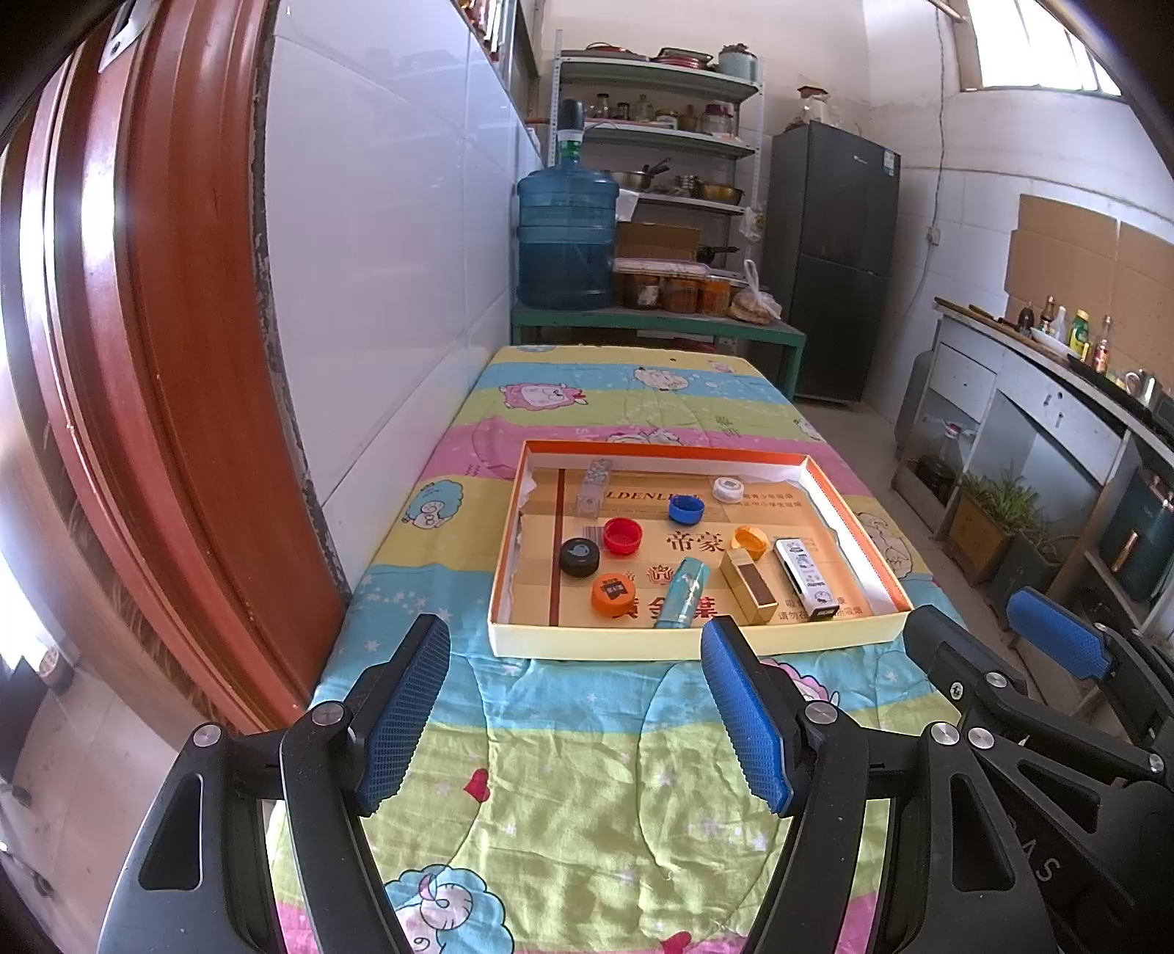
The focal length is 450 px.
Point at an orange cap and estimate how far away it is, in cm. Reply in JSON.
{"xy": [613, 593], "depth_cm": 30.0}
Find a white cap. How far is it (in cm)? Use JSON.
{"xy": [726, 489], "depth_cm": 41.3}
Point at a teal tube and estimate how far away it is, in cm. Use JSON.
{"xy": [681, 591], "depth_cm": 30.2}
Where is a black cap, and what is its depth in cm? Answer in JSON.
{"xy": [580, 556], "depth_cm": 32.5}
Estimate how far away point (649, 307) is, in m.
1.144
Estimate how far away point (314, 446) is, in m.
0.249
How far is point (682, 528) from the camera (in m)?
0.373
